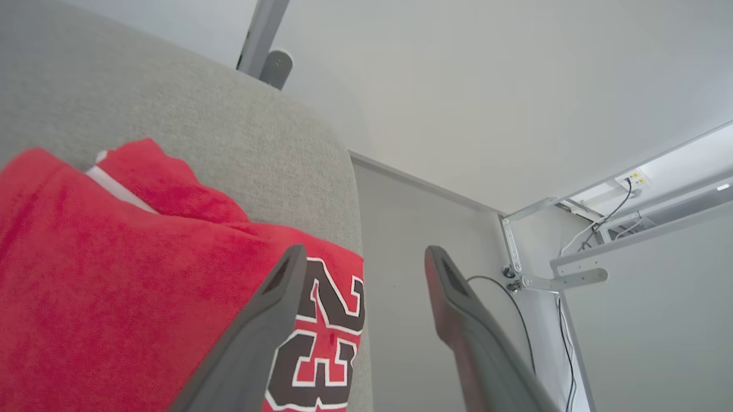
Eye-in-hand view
Input: In this picture, how far from the camera is the garment near (92, 274)? I need it in cm.
Output: ~12.8 cm
Input: How far from the point at (264, 357) is the garment near (92, 274)? I need it in cm.
Output: ~11.5 cm
Input: How far is the point at (494, 78) from me, looking through this camera? I need it in cm.
Output: ~57.0 cm
Input: Which of the point at (53, 80) or the point at (409, 161) is the shorter distance from the camera?
Output: the point at (53, 80)
Input: closest to cam between the point at (137, 266) and the point at (502, 277)?
Output: the point at (137, 266)
